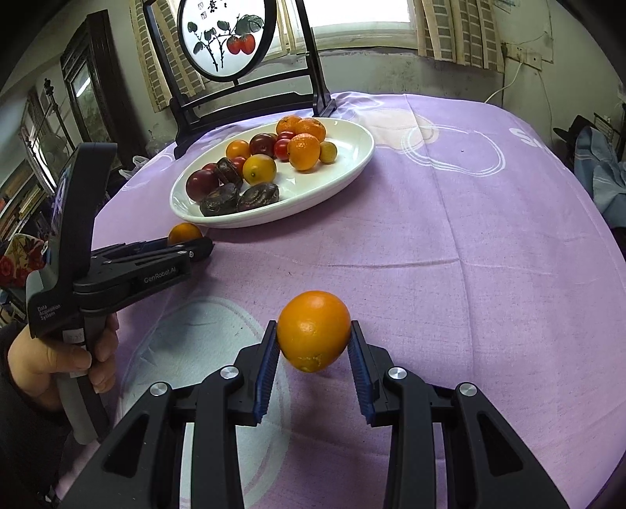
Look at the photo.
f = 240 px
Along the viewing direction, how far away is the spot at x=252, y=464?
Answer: Maybe 0.101 meters.
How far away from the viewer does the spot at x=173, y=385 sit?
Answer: Its depth is about 0.139 meters.
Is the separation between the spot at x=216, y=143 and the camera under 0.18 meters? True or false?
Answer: false
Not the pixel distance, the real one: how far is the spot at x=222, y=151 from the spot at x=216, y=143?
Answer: 0.125 meters or so.
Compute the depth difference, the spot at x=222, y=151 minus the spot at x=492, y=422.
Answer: 0.282 meters more distance.
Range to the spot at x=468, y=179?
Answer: 0.212 meters.
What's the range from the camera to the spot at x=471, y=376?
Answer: Roughly 0.109 meters.
